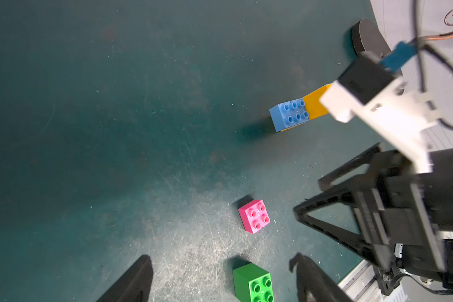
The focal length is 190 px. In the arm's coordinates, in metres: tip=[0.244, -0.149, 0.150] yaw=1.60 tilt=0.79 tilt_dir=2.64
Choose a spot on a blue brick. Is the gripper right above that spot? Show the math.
Blue brick: pixel (288, 113)
Spot straight below the gripper: (169, 231)
Offset right in the picture ≈ 0.135 m
Offset up in the picture ≈ 0.138 m
Picture right, in the arm's axes = (cos(yaw), sin(yaw)) = (cos(1.60), sin(1.60)) = (-0.029, 1.000)
Picture up, in the arm's axes = (-sin(yaw), cos(yaw)) = (-1.000, -0.029)
Move = offset right × picture right + offset up × picture up = 0.135 × (-0.029, 1.000) + 0.138 × (-1.000, -0.029) = (-0.142, 0.131) m
Target = tip + move = (0.244, -0.149) + (-0.142, 0.131) = (0.102, -0.018) m
Length of the move = √((-0.142)² + 0.131²) = 0.193 m
Lined up (within 0.02 m)? 0.193 ≥ 0.02, so no
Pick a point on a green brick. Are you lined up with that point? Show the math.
Green brick: pixel (252, 283)
Spot straight below the gripper: (169, 231)
Offset right in the picture ≈ 0.088 m
Offset up in the picture ≈ -0.055 m
Picture right, in the arm's axes = (cos(yaw), sin(yaw)) = (cos(1.60), sin(1.60)) = (-0.029, 1.000)
Picture up, in the arm's axes = (-sin(yaw), cos(yaw)) = (-1.000, -0.029)
Move = offset right × picture right + offset up × picture up = 0.088 × (-0.029, 1.000) + (-0.055) × (-1.000, -0.029) = (0.052, 0.090) m
Target = tip + move = (0.244, -0.149) + (0.052, 0.090) = (0.296, -0.059) m
Length of the move = √(0.052² + 0.090²) = 0.104 m
Lined up (within 0.02 m)? 0.104 ≥ 0.02, so no
